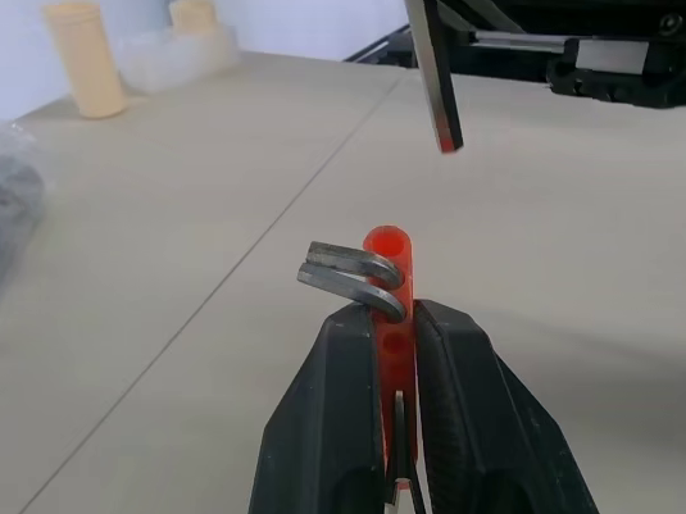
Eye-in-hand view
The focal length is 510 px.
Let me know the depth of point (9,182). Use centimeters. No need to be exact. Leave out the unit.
41
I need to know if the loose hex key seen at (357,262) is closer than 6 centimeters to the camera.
nope
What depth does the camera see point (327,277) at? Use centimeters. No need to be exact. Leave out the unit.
9
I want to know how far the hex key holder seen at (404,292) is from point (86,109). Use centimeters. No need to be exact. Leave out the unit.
65
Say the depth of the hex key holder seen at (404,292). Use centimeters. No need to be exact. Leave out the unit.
9
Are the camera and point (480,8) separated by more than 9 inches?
nope
